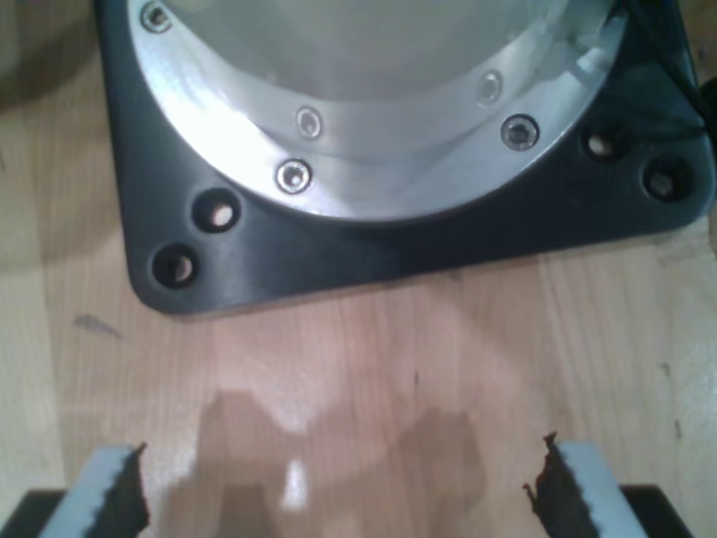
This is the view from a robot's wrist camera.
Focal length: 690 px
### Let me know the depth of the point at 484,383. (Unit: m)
roughly 0.170 m

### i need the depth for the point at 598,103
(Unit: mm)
roughly 171 mm

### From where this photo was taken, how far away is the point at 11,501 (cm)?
roughly 17.6 cm

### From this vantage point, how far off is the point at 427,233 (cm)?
roughly 17.0 cm

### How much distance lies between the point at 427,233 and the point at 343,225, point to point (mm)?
roughly 21 mm

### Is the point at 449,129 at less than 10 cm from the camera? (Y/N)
N

